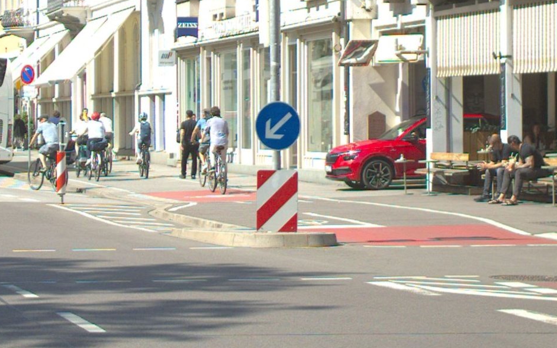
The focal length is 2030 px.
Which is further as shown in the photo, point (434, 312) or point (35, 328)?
point (434, 312)

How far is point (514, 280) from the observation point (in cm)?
1909

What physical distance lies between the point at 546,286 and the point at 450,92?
22.1 m

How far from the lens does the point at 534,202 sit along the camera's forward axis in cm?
3394

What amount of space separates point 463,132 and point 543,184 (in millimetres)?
2404

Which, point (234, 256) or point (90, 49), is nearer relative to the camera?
point (234, 256)

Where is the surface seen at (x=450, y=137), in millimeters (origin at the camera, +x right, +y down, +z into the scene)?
(3397, -720, 40422)

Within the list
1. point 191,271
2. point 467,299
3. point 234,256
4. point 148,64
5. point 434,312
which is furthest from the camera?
point 148,64

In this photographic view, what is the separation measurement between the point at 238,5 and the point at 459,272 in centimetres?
3574

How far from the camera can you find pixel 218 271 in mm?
19861

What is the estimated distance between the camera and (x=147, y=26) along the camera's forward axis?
6987 cm

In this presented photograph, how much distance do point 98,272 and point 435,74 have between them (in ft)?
84.3

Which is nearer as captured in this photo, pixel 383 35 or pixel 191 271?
pixel 191 271

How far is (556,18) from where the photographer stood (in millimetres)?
35364

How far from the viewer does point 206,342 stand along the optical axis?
13.4m

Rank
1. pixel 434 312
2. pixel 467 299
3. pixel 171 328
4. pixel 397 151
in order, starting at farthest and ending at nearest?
pixel 397 151
pixel 467 299
pixel 434 312
pixel 171 328

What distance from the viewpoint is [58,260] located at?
2148 cm

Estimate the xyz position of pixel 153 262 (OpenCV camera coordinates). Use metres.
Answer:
(-1.31, 0.92, 21.24)

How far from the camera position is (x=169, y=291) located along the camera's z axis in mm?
17342

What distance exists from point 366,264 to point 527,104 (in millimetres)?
16062

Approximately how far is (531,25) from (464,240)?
11852 millimetres

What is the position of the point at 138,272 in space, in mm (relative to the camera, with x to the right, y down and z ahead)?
(-1367, 953, 19777)

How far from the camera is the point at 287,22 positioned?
50943 mm
